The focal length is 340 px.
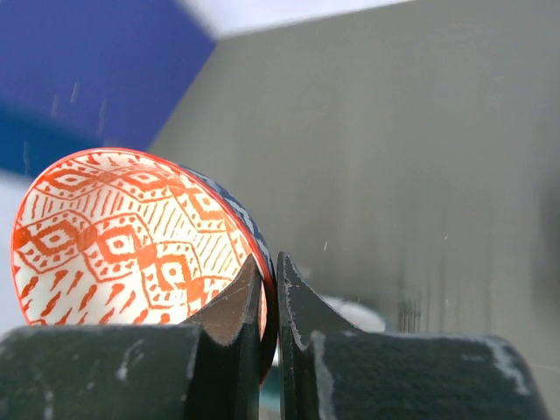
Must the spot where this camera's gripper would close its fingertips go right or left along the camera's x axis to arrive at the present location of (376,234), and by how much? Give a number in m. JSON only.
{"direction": "right", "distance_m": 0.144}

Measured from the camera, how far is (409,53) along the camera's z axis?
523mm

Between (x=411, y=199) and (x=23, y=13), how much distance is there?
1.870 feet

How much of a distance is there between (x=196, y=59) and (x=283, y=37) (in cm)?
17.6

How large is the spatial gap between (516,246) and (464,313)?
0.352 ft

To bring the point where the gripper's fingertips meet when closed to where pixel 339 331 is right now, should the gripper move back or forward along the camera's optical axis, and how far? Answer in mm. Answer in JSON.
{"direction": "back", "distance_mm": 79}

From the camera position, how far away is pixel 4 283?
2.367ft

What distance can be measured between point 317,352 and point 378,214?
48.9 centimetres

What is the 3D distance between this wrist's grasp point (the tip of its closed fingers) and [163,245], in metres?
0.05

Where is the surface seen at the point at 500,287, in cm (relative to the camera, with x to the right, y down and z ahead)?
(27.8, 9.4, 42.6)

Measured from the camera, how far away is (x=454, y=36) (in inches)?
19.69

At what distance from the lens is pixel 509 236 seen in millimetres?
432

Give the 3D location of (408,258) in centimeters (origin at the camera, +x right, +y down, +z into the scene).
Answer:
(17.8, 6.3, 47.5)

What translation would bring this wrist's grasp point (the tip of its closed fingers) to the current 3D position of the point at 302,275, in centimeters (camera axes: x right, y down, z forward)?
(3.8, 7.6, 38.3)

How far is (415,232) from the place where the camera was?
0.48 meters

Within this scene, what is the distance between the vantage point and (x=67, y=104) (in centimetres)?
53.3

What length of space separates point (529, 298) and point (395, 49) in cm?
39.9

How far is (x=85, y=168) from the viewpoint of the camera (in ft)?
0.45

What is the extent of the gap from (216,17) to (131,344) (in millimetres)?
685

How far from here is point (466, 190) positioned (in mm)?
460

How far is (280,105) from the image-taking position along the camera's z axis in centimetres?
60.0

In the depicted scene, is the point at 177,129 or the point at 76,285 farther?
the point at 177,129

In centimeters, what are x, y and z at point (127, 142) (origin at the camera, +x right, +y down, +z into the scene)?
(-29.1, -13.5, 65.1)

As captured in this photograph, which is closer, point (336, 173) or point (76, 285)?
point (76, 285)

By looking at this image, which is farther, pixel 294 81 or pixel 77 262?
pixel 294 81

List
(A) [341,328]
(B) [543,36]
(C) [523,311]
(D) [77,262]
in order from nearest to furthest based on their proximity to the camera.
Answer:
(A) [341,328] → (D) [77,262] → (C) [523,311] → (B) [543,36]

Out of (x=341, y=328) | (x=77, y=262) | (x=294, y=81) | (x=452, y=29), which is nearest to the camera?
(x=341, y=328)
